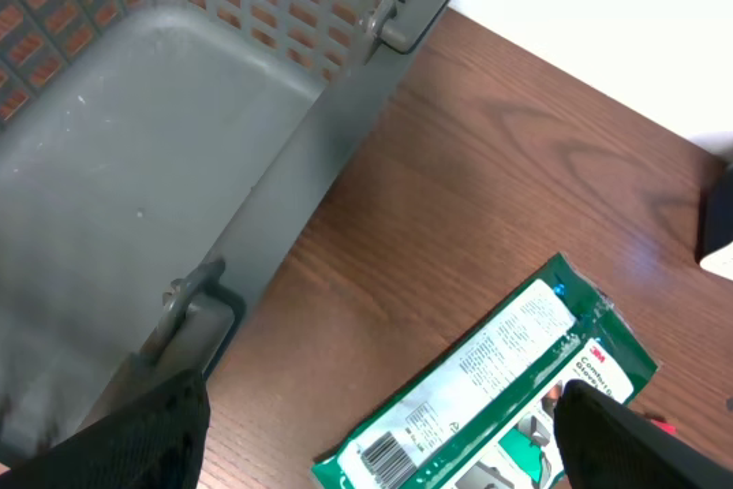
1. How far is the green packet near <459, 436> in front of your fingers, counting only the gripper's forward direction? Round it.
Close to 18 centimetres.
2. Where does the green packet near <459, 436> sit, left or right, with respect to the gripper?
Right, no doubt.
